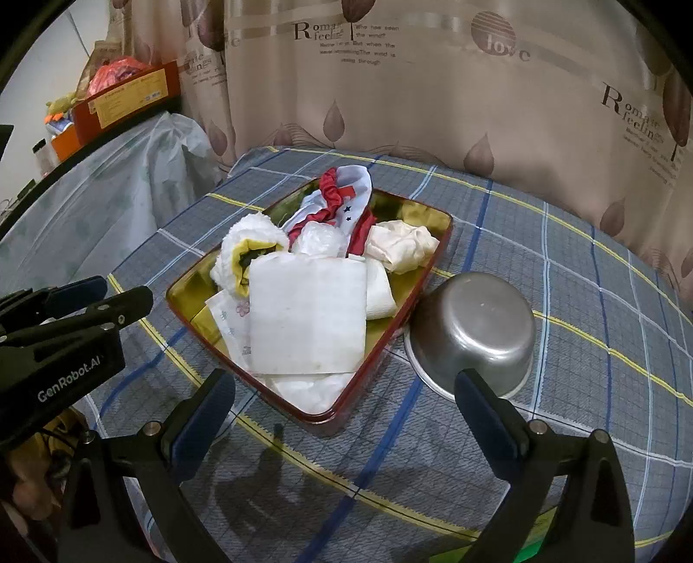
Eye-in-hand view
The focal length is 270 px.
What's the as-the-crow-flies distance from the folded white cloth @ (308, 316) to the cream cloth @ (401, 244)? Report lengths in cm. 11.2 centimetres.
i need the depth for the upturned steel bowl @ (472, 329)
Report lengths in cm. 17.6 centimetres.
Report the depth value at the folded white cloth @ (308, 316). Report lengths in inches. 6.1 inches.
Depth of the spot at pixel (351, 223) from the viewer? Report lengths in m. 0.214 metres.
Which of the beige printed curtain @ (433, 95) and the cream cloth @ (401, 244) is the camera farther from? The beige printed curtain.
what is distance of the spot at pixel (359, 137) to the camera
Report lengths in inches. 18.0 inches.
